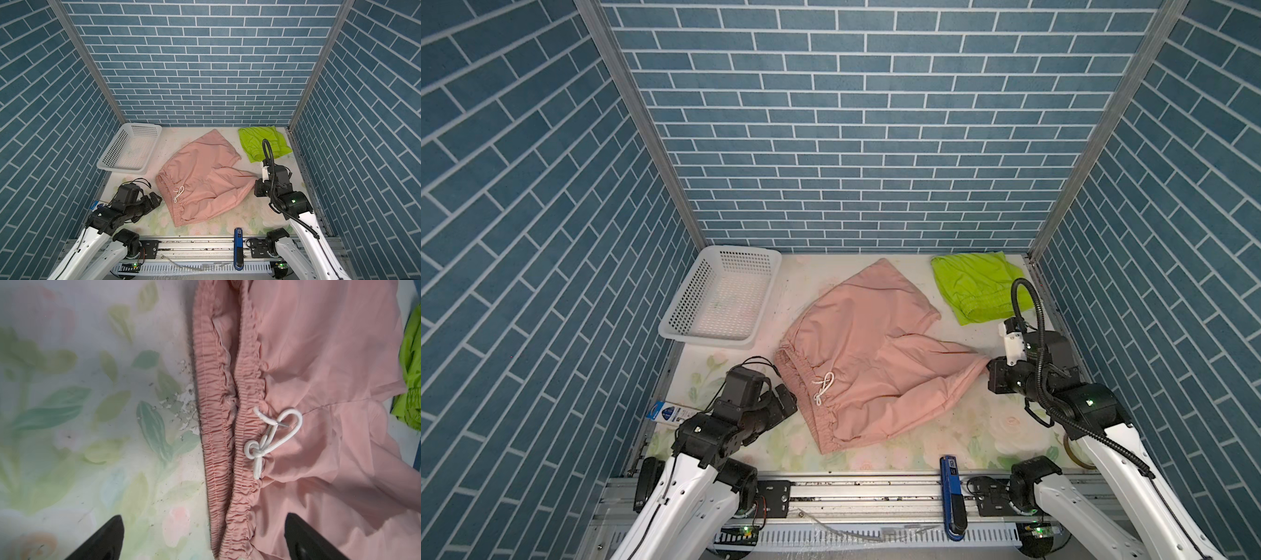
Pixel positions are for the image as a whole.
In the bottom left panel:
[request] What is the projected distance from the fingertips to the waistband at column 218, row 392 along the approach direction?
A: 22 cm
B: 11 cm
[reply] B
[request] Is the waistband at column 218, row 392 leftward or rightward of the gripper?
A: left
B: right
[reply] B
